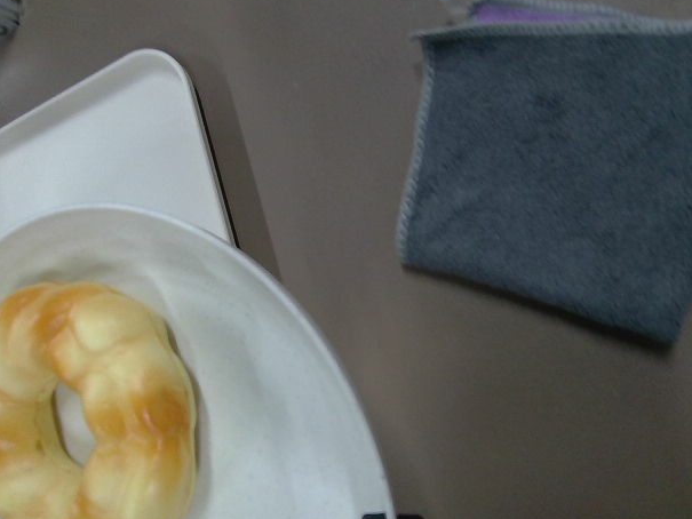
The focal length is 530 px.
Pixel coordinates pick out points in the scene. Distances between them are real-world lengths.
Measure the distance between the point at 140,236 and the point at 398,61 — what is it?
0.167m

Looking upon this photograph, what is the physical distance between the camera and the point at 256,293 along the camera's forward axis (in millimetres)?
160

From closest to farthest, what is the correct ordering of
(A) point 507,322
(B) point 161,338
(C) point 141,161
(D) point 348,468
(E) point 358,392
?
(D) point 348,468 → (B) point 161,338 → (A) point 507,322 → (E) point 358,392 → (C) point 141,161

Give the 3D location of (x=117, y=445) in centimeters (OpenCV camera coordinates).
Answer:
(-7.2, 5.9, 16.7)

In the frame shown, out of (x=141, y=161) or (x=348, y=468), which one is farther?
(x=141, y=161)

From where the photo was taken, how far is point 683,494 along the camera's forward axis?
22.7cm

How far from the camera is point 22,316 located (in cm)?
17.6

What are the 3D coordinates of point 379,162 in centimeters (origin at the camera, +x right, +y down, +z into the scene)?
(1.7, -5.0, 27.2)

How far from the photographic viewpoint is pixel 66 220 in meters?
0.168

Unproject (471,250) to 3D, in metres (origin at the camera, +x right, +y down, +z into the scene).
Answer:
(0.060, -0.004, 0.252)

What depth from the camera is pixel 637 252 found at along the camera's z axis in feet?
0.741

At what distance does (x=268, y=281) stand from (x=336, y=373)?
0.109 ft

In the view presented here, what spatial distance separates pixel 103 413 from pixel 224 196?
15.6 centimetres

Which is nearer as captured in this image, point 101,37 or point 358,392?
point 358,392

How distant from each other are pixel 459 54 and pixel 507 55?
0.023 meters

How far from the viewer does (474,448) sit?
10.04 inches

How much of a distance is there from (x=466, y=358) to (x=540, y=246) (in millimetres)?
64

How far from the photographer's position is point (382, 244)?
0.888 feet

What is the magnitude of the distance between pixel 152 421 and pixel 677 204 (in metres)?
0.220

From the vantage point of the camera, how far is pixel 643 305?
225 mm

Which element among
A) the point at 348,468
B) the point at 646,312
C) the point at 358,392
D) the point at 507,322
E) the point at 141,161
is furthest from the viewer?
the point at 141,161

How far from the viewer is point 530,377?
247mm

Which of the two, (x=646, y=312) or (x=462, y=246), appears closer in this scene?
(x=646, y=312)
